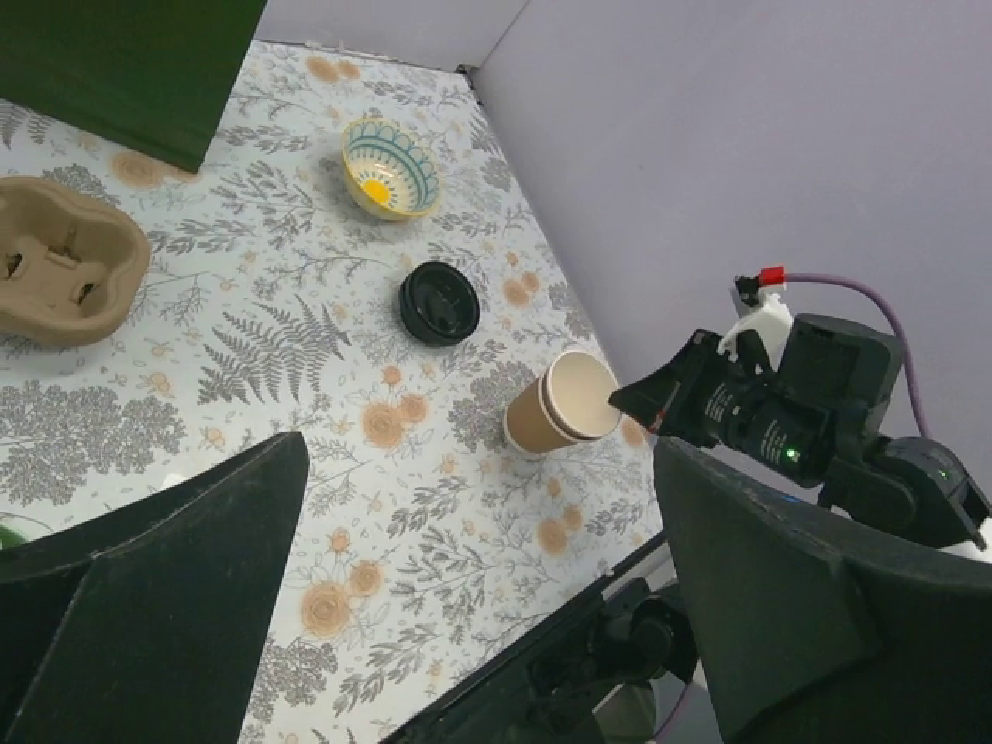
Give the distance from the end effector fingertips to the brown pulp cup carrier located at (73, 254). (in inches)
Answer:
17.1 in.
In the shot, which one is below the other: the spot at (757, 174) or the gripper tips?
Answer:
The gripper tips.
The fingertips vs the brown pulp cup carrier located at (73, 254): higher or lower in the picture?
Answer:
Lower.
